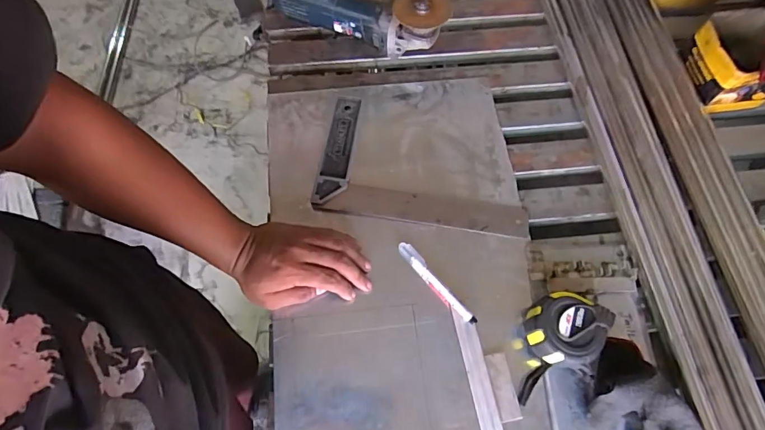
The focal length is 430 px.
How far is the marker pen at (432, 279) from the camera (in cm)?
55.5
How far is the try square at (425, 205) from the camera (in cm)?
61.5
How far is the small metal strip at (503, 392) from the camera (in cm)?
50.5
